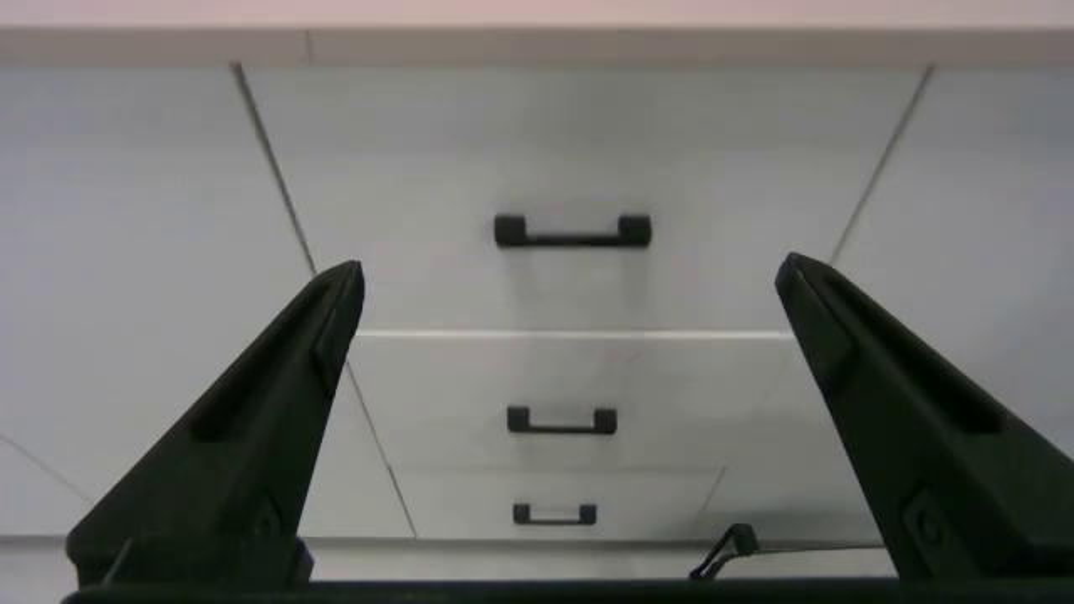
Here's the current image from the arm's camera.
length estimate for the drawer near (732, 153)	35 centimetres
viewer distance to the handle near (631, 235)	35 centimetres
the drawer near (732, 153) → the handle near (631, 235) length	7 centimetres
